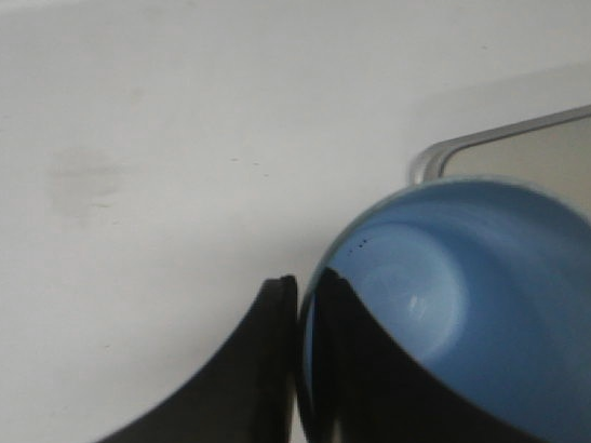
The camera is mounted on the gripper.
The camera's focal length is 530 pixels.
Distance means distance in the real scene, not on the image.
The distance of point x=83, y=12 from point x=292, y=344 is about 28 cm.
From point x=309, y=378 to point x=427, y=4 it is 29 cm.
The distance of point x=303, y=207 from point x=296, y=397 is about 21 cm.
